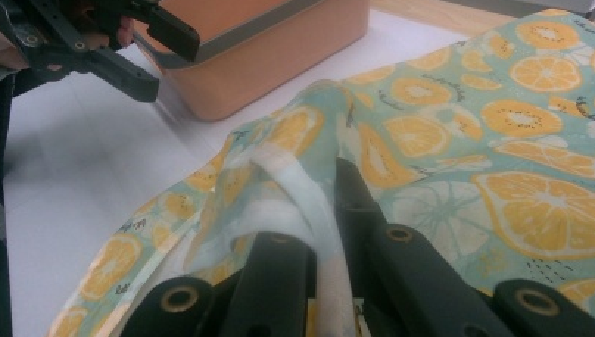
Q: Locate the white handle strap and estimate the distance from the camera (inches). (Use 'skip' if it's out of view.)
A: column 305, row 200, 3.3 in
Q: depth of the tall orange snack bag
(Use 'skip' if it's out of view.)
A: skip
